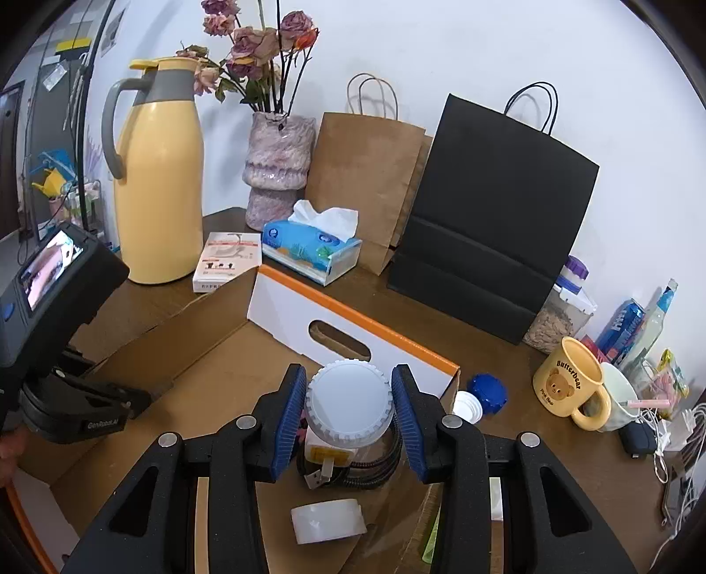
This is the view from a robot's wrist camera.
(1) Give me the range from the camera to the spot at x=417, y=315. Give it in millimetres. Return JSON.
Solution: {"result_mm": 394}
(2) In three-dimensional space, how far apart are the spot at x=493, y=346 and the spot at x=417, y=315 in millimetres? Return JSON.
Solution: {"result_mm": 133}
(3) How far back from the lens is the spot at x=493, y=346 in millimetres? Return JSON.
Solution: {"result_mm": 372}
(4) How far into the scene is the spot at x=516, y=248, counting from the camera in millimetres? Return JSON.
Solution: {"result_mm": 333}
